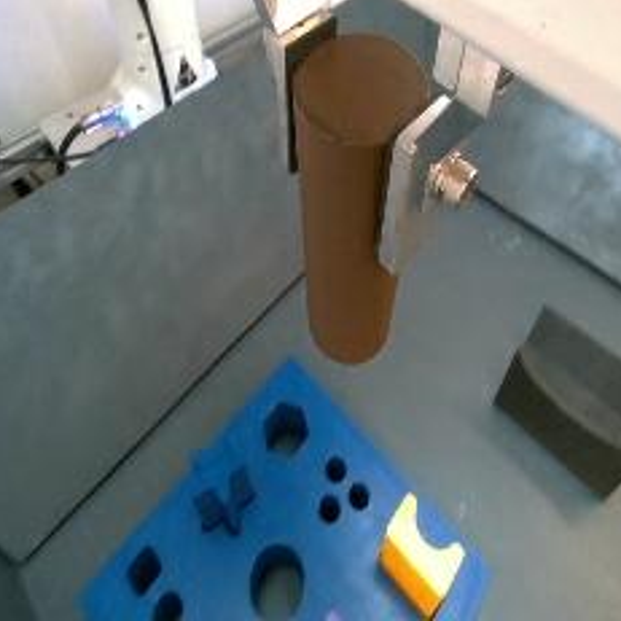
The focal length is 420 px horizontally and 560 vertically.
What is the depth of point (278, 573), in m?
0.37
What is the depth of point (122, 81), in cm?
60.6
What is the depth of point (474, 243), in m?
0.58
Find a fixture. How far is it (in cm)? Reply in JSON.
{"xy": [579, 396], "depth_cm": 45.5}
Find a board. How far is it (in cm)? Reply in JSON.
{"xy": [270, 512], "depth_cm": 35.2}
